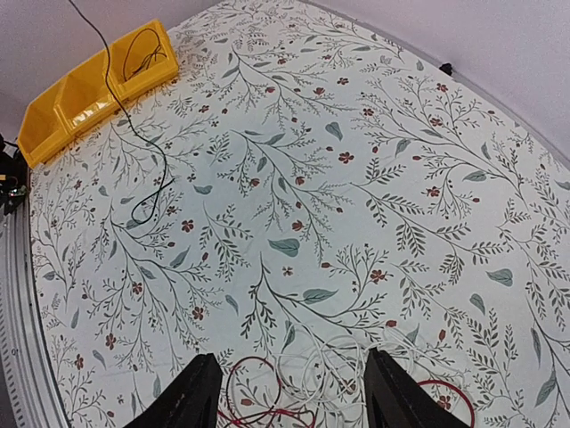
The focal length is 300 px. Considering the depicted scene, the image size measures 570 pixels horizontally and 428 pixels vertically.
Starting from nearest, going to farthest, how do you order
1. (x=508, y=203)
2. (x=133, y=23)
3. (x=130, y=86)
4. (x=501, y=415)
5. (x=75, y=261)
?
(x=501, y=415) < (x=508, y=203) < (x=75, y=261) < (x=130, y=86) < (x=133, y=23)

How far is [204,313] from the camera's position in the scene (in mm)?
290

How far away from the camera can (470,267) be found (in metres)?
0.258

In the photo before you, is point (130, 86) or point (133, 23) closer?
point (130, 86)

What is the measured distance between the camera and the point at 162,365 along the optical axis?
270 millimetres

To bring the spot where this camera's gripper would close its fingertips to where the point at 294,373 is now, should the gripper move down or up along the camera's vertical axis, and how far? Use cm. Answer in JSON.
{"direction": "down", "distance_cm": 9.2}

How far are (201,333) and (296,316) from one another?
9.7cm

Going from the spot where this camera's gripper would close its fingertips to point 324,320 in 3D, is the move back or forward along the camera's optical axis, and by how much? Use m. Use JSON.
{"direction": "forward", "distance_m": 0.173}

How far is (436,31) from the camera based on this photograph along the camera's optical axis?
38.1cm

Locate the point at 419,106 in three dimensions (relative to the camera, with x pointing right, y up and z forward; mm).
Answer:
(178, 140, 362)

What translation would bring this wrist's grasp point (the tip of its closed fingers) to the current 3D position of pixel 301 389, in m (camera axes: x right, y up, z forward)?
(0.012, -0.105, 0.146)

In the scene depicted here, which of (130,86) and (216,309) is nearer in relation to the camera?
(216,309)

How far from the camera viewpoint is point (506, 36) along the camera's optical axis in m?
0.280

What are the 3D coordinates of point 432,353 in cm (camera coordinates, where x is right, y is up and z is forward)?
(13.1, -12.7, 23.1)

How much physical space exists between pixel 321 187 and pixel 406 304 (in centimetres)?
15.2

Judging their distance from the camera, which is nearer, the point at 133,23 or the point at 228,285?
the point at 228,285

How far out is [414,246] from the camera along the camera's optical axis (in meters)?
0.280

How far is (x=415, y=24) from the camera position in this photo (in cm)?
40.6

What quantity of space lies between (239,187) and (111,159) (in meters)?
0.247

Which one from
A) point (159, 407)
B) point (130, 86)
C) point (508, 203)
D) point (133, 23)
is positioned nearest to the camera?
point (159, 407)

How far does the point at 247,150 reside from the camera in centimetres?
37.8

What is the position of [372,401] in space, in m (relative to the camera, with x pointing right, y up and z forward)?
(0.030, -0.065, 0.088)

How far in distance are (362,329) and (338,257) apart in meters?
0.074

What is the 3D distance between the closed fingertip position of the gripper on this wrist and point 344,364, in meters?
0.179

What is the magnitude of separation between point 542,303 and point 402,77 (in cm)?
34.8

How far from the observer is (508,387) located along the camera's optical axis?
0.196m

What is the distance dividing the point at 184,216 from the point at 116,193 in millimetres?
137
